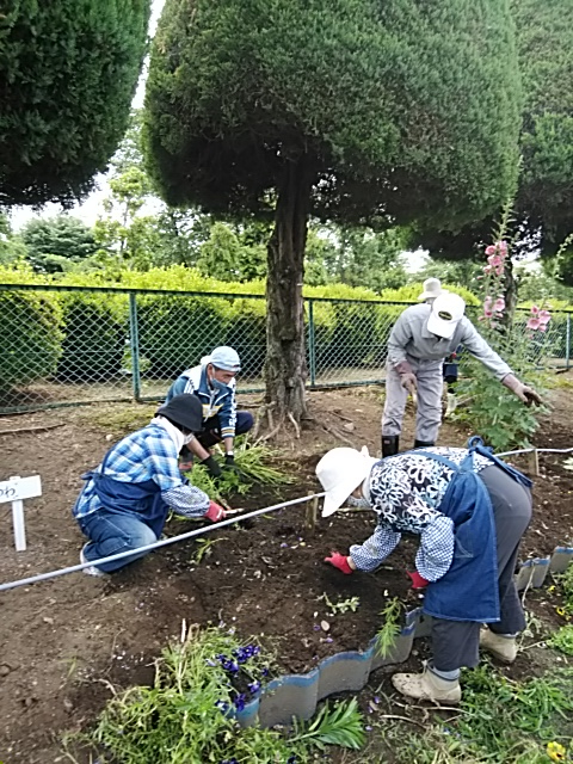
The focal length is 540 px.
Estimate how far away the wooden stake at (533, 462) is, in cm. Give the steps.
Opposite edges: (532, 448), (534, 476)
True span: about 20.3 cm
Span in pixels = sqrt((534 - 532)^2 + (476 - 448)^2) = 28 px
Distance from the camera = focal length * true span / span in pixels = 540 * 20.3 / 28 = 391.5 cm
